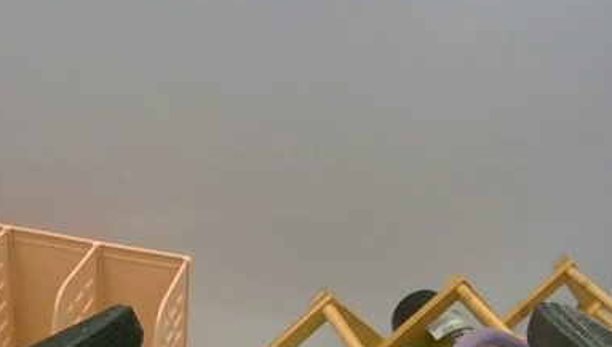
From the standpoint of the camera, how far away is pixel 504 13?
766mm

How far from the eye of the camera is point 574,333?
0.117 meters

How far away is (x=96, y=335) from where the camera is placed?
0.418ft

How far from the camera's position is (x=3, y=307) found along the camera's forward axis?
0.638 m

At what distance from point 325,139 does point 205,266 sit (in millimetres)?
196

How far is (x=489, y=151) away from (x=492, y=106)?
0.059 meters

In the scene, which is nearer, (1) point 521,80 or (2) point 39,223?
(2) point 39,223

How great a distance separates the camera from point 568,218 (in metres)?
0.938

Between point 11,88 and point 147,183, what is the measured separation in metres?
0.151

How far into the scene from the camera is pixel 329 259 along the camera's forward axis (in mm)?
836

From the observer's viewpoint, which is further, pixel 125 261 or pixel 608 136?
pixel 608 136

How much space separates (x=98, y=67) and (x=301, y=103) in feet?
0.659

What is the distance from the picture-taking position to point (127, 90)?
0.674 meters

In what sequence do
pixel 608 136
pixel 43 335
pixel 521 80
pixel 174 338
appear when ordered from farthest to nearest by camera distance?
pixel 608 136 > pixel 521 80 > pixel 43 335 > pixel 174 338

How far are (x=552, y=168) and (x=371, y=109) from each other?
286mm

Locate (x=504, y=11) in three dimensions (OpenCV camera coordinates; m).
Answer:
(0.220, -0.178, 0.764)

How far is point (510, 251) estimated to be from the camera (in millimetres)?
932

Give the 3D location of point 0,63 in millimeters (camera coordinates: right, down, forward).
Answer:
(-263, -94, 632)

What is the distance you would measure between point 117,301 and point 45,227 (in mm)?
126

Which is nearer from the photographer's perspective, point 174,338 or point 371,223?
point 174,338

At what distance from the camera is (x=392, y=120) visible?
77.9 centimetres

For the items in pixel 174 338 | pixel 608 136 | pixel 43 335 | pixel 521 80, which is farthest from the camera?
pixel 608 136

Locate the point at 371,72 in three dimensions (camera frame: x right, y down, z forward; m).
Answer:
(0.071, -0.106, 0.746)
